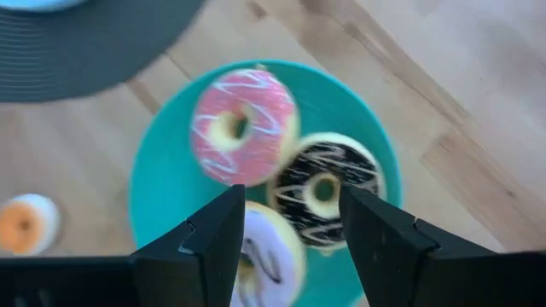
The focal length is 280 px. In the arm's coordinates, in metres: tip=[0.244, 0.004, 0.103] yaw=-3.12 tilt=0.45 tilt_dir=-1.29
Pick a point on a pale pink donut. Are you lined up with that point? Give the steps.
Pale pink donut: pixel (266, 257)
Where the gripper would land: (301, 188)
Error right in the picture ≈ -0.021 m
Error up in the picture ≈ -0.041 m
Picture right, in the arm's axes = (cos(yaw), sin(yaw)) = (cos(-3.12), sin(-3.12)) = (-1.000, -0.022)
Picture up, in the arm's axes = (-sin(yaw), cos(yaw)) = (0.022, -1.000)
Move = error right × picture right + error up × picture up = -0.021 × (-1.000, -0.022) + (-0.041) × (0.022, -1.000) = (0.020, 0.041) m
Goal = tip + move = (0.244, 0.004) + (0.020, 0.041) = (0.264, 0.045) m
Distance to move = √(0.020² + 0.041²) = 0.046 m
Lined up (within 0.02 m)? 0.046 ≥ 0.02, so no
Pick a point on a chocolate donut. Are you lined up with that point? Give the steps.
Chocolate donut: pixel (326, 192)
Where the gripper would land: (301, 188)
Error right in the picture ≈ 0.018 m
Error up in the picture ≈ -0.002 m
Picture right, in the arm's axes = (cos(yaw), sin(yaw)) = (cos(-3.12), sin(-3.12)) = (-1.000, -0.022)
Picture up, in the arm's axes = (-sin(yaw), cos(yaw)) = (0.022, -1.000)
Move = error right × picture right + error up × picture up = 0.018 × (-1.000, -0.022) + (-0.002) × (0.022, -1.000) = (-0.018, 0.002) m
Goal = tip + move = (0.244, 0.004) + (-0.018, 0.002) = (0.226, 0.006) m
Distance to move = √((-0.018)² + 0.002²) = 0.018 m
Lined up (within 0.02 m)? 0.018 < 0.02, so yes
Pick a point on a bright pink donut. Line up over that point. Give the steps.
Bright pink donut: pixel (243, 127)
Where the gripper would land: (301, 188)
Error right in the picture ≈ -0.040 m
Error up in the picture ≈ 0.043 m
Picture right, in the arm's axes = (cos(yaw), sin(yaw)) = (cos(-3.12), sin(-3.12)) = (-1.000, -0.022)
Picture up, in the arm's axes = (-sin(yaw), cos(yaw)) = (0.022, -1.000)
Move = error right × picture right + error up × picture up = -0.040 × (-1.000, -0.022) + 0.043 × (0.022, -1.000) = (0.041, -0.042) m
Goal = tip + move = (0.244, 0.004) + (0.041, -0.042) = (0.285, -0.038) m
Distance to move = √(0.041² + (-0.042)²) = 0.059 m
Lined up before the move (within 0.02 m)? 0.059 ≥ 0.02, so no
